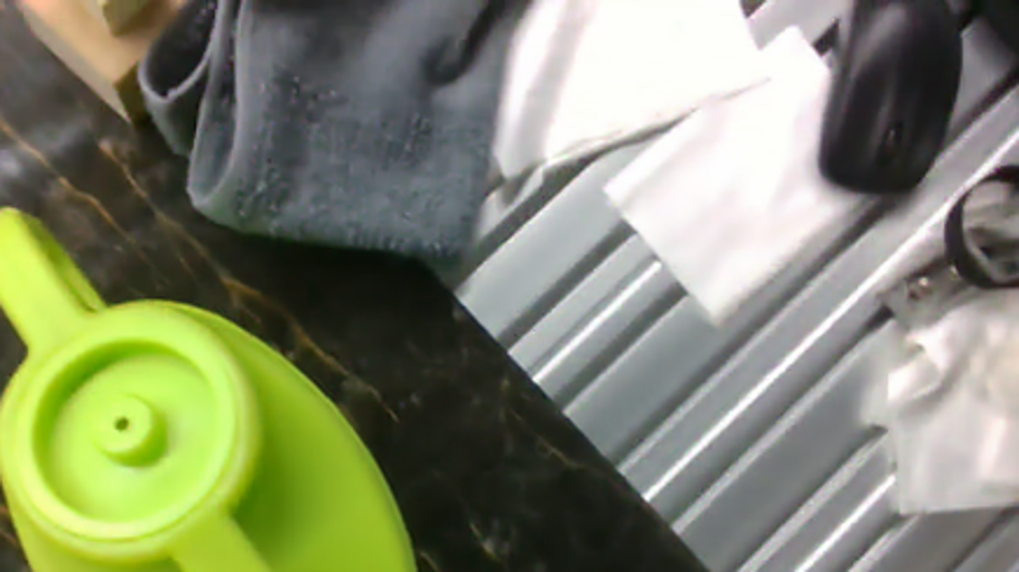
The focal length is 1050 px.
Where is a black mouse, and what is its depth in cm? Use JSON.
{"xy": [898, 73], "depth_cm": 50.1}
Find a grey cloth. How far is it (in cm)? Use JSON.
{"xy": [321, 96], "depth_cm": 44.7}
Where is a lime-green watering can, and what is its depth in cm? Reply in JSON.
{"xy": [206, 517], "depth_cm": 31.2}
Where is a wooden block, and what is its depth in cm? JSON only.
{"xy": [99, 54], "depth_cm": 42.3}
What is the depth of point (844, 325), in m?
0.528
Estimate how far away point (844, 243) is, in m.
0.529
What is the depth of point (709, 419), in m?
0.519
